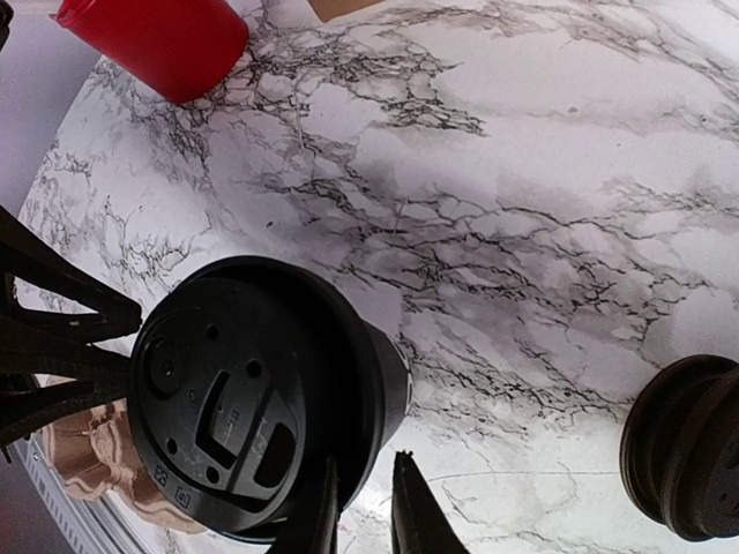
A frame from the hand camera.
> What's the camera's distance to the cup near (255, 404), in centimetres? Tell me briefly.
From where the picture was taken, the cup near (255, 404) is about 9.4 cm away.
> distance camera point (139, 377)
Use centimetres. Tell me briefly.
Along the camera's viewing axis, point (139, 377) is 11.1 cm out.
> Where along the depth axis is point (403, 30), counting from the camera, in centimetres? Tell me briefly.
The estimated depth of point (403, 30) from the camera is 24.9 cm.
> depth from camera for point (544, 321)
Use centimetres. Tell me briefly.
The range from the camera to point (544, 321) is 18.3 cm.
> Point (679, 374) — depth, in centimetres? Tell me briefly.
Point (679, 374) is at a depth of 14.5 cm.
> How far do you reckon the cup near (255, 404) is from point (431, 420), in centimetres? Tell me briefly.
The cup near (255, 404) and point (431, 420) sit about 12.4 cm from each other.
